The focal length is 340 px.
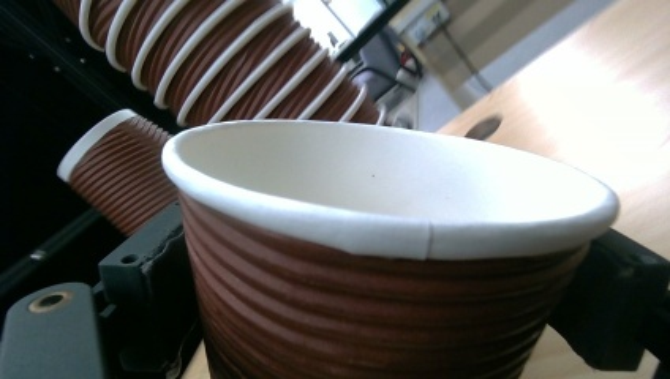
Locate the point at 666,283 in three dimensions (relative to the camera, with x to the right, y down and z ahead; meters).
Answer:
(0.058, 0.017, 0.060)

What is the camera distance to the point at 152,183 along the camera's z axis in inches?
8.38

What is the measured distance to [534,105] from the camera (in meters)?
0.350

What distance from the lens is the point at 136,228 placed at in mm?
219

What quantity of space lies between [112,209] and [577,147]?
0.334m

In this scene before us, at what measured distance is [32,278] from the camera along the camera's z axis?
3.401 ft

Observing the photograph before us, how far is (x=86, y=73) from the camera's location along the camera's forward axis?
4.311ft

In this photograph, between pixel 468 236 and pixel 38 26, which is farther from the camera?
pixel 38 26

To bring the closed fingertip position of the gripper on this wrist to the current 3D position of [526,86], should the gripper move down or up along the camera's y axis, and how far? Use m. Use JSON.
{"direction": "up", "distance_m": 0.125}

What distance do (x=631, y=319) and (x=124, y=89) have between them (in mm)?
1682

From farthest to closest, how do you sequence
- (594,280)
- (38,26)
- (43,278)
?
(38,26) → (43,278) → (594,280)

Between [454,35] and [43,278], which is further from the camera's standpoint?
[454,35]

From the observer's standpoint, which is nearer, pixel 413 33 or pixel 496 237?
pixel 496 237

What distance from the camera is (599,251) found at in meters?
0.064

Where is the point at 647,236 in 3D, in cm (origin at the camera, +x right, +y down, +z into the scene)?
(16.6, 2.5, 18.1)

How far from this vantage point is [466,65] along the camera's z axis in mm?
1489

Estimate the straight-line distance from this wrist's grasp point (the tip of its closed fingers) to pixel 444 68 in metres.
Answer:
1.580

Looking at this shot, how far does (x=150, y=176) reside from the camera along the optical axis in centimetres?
21.3

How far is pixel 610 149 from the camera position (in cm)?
23.9

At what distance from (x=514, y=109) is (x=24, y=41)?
64.58 inches

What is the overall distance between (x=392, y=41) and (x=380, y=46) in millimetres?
128

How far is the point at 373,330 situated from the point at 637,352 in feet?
0.186

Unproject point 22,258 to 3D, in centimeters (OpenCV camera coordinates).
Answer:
(-95.7, 21.3, 104.9)

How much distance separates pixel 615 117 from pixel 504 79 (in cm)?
140.1

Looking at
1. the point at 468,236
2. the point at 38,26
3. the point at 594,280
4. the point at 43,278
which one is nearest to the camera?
the point at 468,236

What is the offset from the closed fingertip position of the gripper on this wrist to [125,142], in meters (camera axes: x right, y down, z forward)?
(-0.138, -0.035, 0.099)

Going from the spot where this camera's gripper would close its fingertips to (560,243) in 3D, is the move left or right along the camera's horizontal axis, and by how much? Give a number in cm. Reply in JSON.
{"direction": "right", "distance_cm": 2.2}
